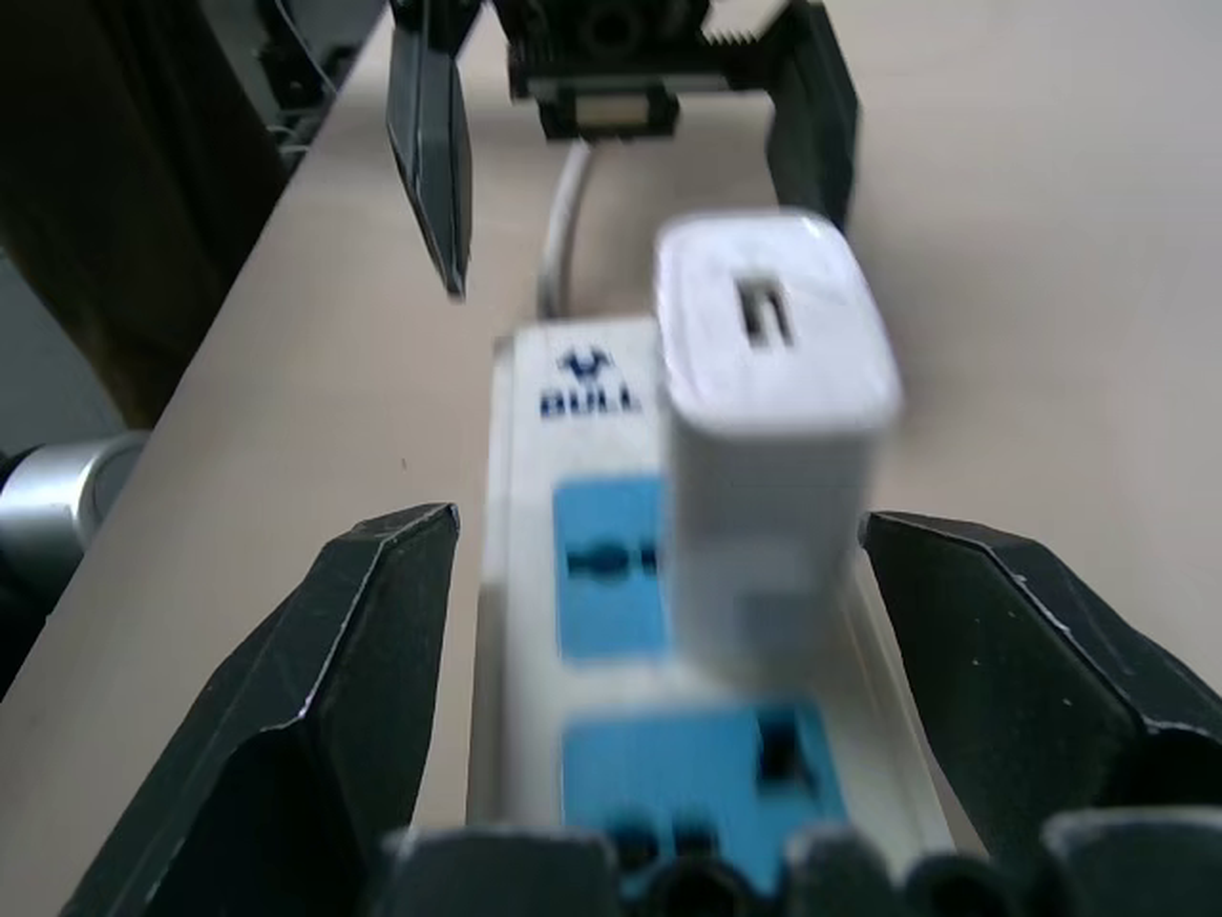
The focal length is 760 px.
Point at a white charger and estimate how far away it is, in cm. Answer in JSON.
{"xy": [778, 363], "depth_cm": 8.0}
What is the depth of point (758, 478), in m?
0.078
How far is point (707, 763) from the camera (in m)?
0.090
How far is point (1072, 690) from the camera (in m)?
0.063
